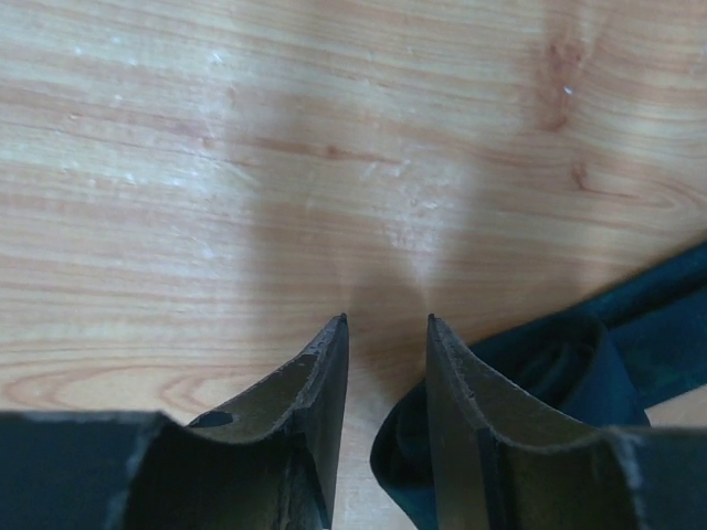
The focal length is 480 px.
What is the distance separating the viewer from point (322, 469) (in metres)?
0.079

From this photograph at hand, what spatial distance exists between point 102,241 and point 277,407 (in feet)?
0.279

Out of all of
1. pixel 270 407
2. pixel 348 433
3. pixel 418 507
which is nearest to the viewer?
pixel 270 407

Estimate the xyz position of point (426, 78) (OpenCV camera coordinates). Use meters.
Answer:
(0.020, -0.051, 0.129)

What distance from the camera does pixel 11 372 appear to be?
147 mm

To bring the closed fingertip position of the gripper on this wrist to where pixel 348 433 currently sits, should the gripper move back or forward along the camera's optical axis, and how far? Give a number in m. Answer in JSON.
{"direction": "forward", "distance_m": 0.020}

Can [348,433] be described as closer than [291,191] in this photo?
No

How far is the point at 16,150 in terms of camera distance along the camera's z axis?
12.5cm

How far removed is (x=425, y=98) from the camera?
130 mm

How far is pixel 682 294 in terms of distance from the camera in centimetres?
15.8

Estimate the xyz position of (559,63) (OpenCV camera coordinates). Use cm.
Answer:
(5.8, -5.7, 13.0)

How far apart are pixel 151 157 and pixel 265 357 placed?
0.068 m

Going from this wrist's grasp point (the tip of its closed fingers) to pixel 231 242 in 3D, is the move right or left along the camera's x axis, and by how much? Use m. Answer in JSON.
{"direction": "left", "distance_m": 0.045}

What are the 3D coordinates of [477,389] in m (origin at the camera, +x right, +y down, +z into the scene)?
(0.023, 0.023, 0.087)

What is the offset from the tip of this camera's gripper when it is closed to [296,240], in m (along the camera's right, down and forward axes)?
(-0.027, -0.026, -0.007)

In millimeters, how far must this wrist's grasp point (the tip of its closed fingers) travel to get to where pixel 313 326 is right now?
23

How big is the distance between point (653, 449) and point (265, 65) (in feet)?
0.394

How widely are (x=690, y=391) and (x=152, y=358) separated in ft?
0.623

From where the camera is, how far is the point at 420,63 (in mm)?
127

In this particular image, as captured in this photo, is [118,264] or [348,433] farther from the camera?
[348,433]

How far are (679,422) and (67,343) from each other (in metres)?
0.229

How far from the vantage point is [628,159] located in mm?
143

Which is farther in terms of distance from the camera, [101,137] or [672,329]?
[672,329]

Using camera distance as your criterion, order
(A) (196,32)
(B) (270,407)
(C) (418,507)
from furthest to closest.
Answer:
(C) (418,507)
(A) (196,32)
(B) (270,407)

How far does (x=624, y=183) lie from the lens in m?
0.146

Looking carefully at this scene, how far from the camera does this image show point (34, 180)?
12.8 cm

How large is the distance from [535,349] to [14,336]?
159 millimetres
